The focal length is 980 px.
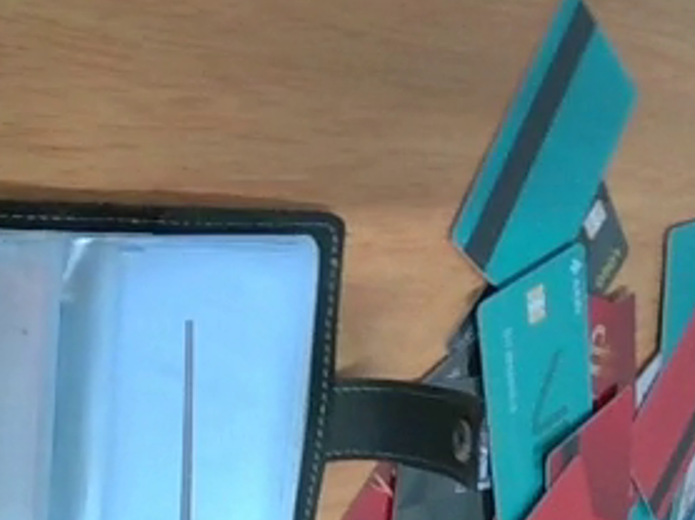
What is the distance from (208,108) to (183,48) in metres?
0.014

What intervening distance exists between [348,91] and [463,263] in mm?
68

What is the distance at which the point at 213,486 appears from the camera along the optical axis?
0.209 metres

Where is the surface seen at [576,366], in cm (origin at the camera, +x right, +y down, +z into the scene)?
(7.2, 3.5, 32.8)

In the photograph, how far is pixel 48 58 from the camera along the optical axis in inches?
6.91

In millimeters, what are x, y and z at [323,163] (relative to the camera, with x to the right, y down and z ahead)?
(-6, -22, 234)

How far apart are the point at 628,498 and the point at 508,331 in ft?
0.374

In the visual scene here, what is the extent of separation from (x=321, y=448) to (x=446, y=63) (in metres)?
0.103

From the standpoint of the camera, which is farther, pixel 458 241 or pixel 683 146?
pixel 683 146

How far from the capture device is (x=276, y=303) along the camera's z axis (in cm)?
21.5

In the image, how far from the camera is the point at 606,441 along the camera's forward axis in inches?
13.70

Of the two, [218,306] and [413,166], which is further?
[413,166]

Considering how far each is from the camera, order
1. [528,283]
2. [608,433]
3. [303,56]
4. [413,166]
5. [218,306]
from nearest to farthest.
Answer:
[218,306], [303,56], [413,166], [528,283], [608,433]

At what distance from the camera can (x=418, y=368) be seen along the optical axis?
27.4 centimetres

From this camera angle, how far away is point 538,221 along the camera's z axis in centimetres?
30.4

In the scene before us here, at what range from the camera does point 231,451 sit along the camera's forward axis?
0.695 ft

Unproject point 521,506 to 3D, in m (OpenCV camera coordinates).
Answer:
(0.053, 0.078, 0.316)

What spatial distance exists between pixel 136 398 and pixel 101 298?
23 mm

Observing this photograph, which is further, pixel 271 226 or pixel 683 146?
pixel 683 146

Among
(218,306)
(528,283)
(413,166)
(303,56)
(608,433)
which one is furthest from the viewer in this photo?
(608,433)

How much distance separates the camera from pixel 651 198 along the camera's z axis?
1.166ft

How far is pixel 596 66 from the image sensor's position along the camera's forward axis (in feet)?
1.034
